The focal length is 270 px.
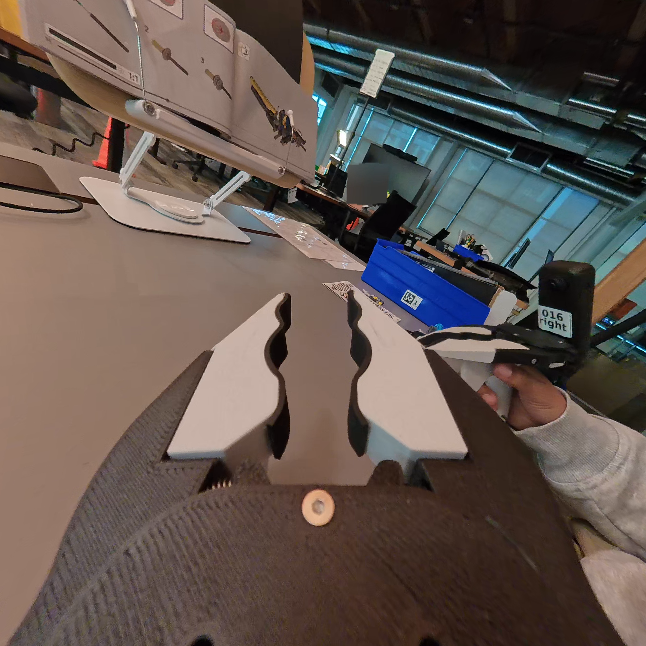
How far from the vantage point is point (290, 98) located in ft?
1.411

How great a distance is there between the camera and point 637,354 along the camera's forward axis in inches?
157.72

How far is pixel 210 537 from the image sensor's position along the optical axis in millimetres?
46

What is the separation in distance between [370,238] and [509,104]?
3888 millimetres

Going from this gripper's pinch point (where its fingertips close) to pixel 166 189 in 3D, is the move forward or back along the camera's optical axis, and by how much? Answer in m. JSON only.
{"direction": "forward", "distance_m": 0.399}

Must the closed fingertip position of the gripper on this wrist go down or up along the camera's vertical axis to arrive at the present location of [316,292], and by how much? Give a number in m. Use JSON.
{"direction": "up", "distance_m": 0.039}

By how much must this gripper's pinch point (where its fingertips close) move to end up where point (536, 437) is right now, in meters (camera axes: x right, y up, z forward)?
(0.240, -0.143, 0.152)

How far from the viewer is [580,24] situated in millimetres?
2781

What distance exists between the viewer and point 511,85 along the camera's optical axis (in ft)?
12.117

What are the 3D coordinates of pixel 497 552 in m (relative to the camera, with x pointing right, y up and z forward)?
(0.029, -0.038, 0.045)

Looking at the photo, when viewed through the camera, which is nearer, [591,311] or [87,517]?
[87,517]

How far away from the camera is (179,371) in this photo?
208mm

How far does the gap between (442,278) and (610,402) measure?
443.5 cm

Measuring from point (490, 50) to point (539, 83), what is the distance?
81.4 cm

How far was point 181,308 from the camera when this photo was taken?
10.67 inches

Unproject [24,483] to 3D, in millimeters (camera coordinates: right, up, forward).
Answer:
(-134, -72, 122)

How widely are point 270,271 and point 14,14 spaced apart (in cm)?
144.8

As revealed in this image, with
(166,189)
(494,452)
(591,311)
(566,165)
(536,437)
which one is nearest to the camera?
(494,452)

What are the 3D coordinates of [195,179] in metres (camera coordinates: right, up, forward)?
(-1.689, 1.913, 3.604)

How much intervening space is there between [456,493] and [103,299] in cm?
28.6

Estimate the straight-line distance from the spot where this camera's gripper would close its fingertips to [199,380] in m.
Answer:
0.086

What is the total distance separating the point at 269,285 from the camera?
40.7 centimetres

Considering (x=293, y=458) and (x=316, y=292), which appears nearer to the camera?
(x=293, y=458)

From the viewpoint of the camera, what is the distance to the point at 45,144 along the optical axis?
2.318 m

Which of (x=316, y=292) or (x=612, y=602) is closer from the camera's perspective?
(x=612, y=602)

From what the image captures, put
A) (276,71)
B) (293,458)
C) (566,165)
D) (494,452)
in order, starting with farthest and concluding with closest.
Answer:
(566,165) > (276,71) > (293,458) > (494,452)

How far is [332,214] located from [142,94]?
2.712 m
